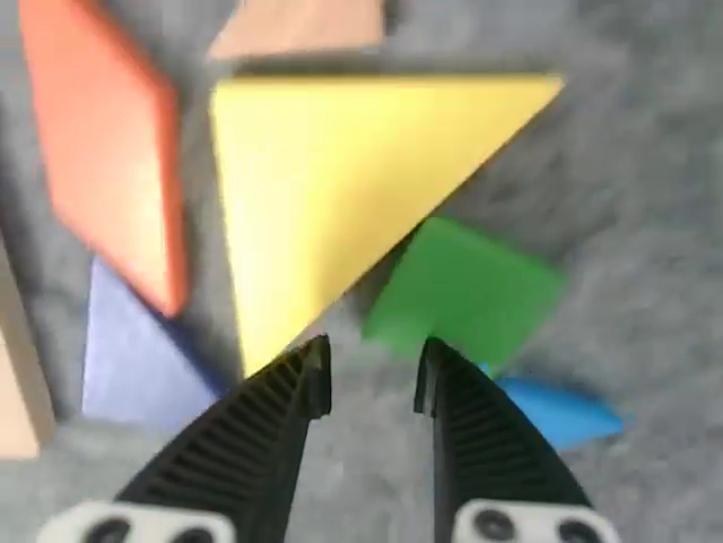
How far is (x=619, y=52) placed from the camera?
9.8 cm

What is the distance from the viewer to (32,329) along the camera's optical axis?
13.4 cm

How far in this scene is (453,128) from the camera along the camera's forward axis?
0.097m

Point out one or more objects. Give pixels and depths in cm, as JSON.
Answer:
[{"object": "green square", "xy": [463, 287], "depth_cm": 11.1}, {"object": "yellow triangle", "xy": [338, 187], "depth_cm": 10.3}]

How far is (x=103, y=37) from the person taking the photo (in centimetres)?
9.4

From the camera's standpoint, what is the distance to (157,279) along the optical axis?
118 mm

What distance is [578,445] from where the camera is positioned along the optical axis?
0.455 feet

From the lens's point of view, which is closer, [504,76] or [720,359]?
[504,76]

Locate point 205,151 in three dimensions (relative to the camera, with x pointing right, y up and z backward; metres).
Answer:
(-0.032, 0.025, -0.111)

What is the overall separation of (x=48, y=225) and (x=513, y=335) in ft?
0.361

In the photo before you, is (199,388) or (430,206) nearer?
(430,206)

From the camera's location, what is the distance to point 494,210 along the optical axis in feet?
0.371

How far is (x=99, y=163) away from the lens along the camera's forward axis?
106mm

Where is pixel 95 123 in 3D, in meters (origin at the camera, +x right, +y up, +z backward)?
(-0.051, 0.028, -0.102)

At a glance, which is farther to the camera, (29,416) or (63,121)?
(29,416)

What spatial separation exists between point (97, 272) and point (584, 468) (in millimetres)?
137

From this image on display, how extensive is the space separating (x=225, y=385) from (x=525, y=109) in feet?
0.326
